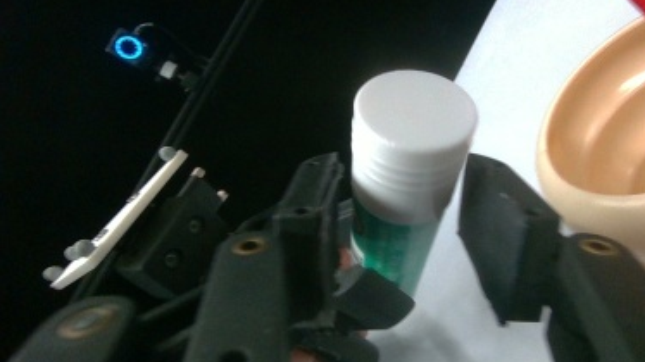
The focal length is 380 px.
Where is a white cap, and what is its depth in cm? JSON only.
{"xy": [414, 143], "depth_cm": 7.2}
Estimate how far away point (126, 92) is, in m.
0.93
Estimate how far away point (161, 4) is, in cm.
93.2
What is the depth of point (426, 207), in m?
0.09
